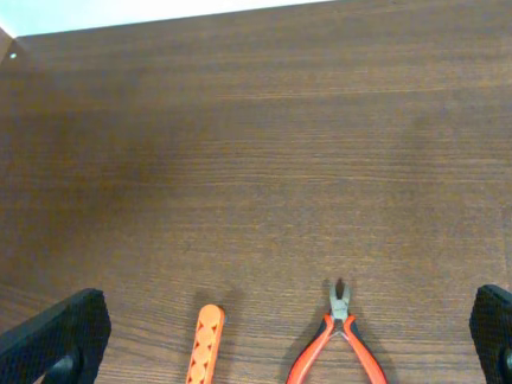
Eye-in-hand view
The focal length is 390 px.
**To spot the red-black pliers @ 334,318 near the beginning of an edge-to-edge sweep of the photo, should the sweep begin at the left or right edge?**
right

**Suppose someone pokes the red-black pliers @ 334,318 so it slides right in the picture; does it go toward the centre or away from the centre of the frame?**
away from the centre

